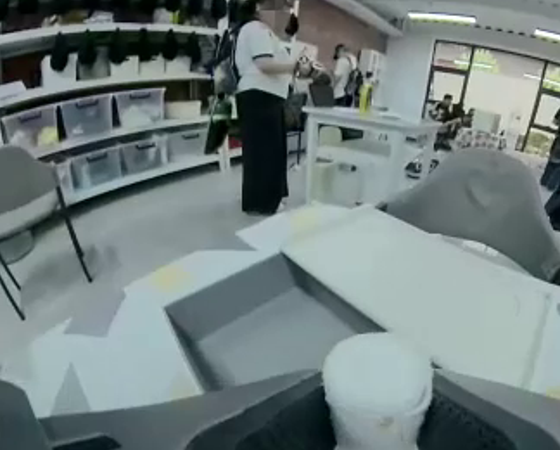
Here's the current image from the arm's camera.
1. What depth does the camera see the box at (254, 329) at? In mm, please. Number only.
263
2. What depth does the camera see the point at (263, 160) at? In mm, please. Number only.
1910
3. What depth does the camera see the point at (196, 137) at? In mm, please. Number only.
2847
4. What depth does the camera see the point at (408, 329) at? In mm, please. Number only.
159
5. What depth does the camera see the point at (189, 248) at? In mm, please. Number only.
1793
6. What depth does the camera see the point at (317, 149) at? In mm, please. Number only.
1467
